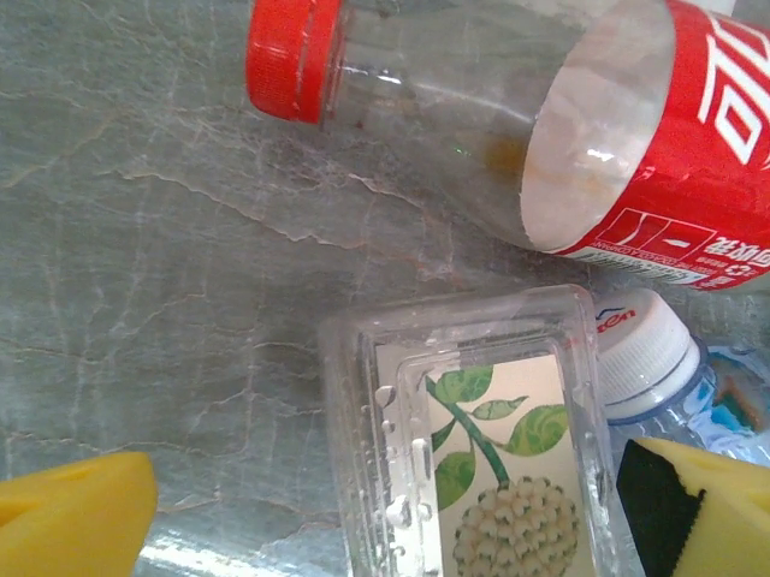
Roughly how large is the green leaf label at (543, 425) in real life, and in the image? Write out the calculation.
Physical size ≈ 1.2 cm
Edges: (516, 453), (563, 406)
Size in pixels = √((563 - 516)² + (453 - 406)²) = 66 px
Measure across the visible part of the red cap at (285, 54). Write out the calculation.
Physical size ≈ 1.7 cm
Edges: (247, 48), (327, 62)
Size in pixels = √((327 - 247)² + (62 - 48)²) = 81 px
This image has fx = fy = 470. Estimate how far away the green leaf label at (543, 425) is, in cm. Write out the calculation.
Distance = focal length × physical size / size in pixels = 470 × 1.2 / 66 = 8.5 cm
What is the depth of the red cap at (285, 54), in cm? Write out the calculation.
Distance = focal length × physical size / size in pixels = 470 × 1.7 / 81 = 9.9 cm
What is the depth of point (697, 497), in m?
0.069
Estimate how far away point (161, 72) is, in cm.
13.4
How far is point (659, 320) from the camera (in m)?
0.109
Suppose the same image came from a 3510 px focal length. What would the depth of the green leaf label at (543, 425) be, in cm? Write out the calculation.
Distance = focal length × physical size / size in pixels = 3510 × 1.2 / 66 = 63.8 cm
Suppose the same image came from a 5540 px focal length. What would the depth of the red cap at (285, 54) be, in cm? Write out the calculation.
Distance = focal length × physical size / size in pixels = 5540 × 1.7 / 81 = 116.3 cm
